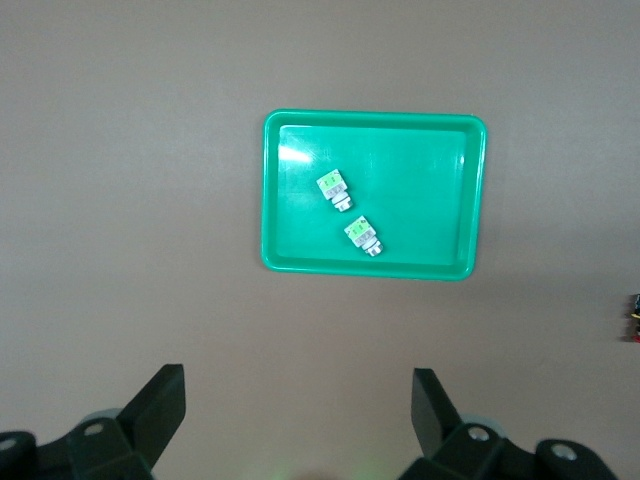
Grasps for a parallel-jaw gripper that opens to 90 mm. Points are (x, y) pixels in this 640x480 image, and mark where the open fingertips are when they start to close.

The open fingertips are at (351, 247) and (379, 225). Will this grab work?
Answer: Yes

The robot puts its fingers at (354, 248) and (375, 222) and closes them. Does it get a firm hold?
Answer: Yes

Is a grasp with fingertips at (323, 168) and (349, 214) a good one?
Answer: Yes

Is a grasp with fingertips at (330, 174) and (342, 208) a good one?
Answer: No

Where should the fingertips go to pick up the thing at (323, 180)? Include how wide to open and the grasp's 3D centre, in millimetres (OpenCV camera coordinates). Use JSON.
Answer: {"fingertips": [[321, 200], [352, 183]], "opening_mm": 57, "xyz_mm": [21, -83, 616]}

